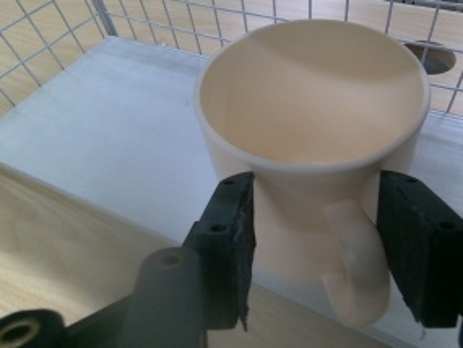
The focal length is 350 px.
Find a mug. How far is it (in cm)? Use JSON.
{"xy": [312, 90], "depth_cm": 19.7}
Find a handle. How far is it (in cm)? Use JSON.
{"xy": [363, 264], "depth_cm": 9.3}
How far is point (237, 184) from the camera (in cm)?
9.6
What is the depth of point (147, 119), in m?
0.254
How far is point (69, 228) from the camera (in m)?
0.221
